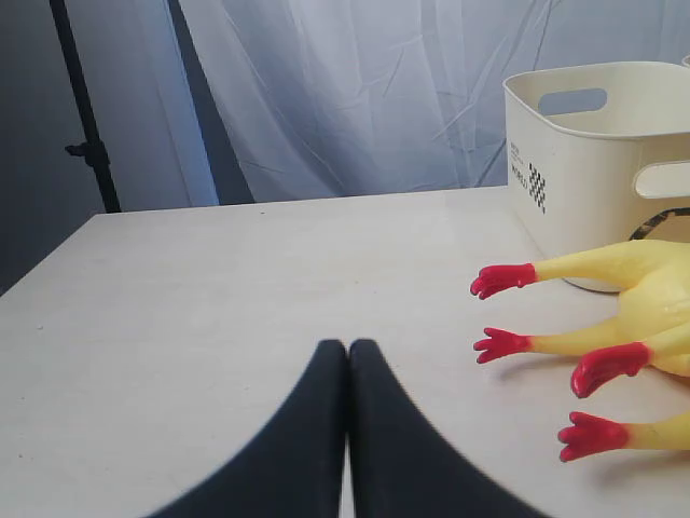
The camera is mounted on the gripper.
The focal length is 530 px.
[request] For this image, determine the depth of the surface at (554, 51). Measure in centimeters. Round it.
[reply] 74 centimetres
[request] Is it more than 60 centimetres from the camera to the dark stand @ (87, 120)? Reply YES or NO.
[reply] YES
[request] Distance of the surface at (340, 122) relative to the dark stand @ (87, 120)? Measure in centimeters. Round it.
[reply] 37 centimetres
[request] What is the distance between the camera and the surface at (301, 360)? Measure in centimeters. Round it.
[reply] 42 centimetres
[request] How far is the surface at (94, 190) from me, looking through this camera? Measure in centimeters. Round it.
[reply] 93 centimetres
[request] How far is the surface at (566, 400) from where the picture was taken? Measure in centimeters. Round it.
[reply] 36 centimetres
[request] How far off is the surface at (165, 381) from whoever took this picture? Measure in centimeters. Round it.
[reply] 42 centimetres
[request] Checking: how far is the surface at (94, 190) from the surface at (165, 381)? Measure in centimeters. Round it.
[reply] 62 centimetres
